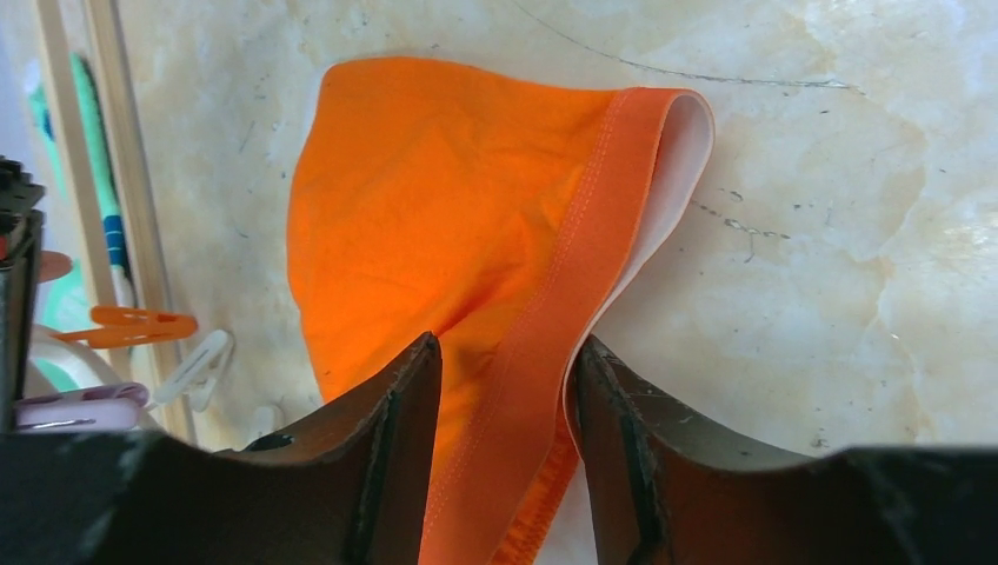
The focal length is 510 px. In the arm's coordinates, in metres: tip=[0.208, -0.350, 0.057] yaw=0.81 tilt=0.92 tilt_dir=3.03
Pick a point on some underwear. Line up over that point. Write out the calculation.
Underwear: pixel (493, 188)
Going straight down, the gripper lands at: (514, 345)
Offset right in the image ≈ -0.031 m
Offset up in the image ≈ 0.046 m
Image right, in the arm's axes = (cos(yaw), sin(yaw)) = (cos(0.81), sin(0.81)) = (0.689, 0.724)
Image up, in the arm's axes = (-sin(yaw), cos(yaw)) = (-0.724, 0.689)
Move = offset right × image right + offset up × image up = -0.031 × (0.689, 0.724) + 0.046 × (-0.724, 0.689) = (-0.055, 0.009) m
Goal = tip + move = (0.208, -0.350) + (-0.055, 0.009) = (0.153, -0.341) m
Length of the move = √((-0.055)² + 0.009²) = 0.056 m
Lined up before the move (within 0.02 m)? 0.056 ≥ 0.02, so no
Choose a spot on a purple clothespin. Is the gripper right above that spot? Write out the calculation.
Purple clothespin: pixel (101, 409)
Going straight down, the gripper lands at: (514, 345)
Offset right in the image ≈ -0.154 m
Offset up in the image ≈ -0.041 m
Image right, in the arm's axes = (cos(yaw), sin(yaw)) = (cos(0.81), sin(0.81)) = (0.689, 0.724)
Image up, in the arm's axes = (-sin(yaw), cos(yaw)) = (-0.724, 0.689)
Move = offset right × image right + offset up × image up = -0.154 × (0.689, 0.724) + (-0.041) × (-0.724, 0.689) = (-0.076, -0.140) m
Goal = tip + move = (0.208, -0.350) + (-0.076, -0.140) = (0.132, -0.490) m
Length of the move = √((-0.076)² + (-0.140)²) = 0.159 m
Lined up (within 0.02 m)? 0.159 ≥ 0.02, so no
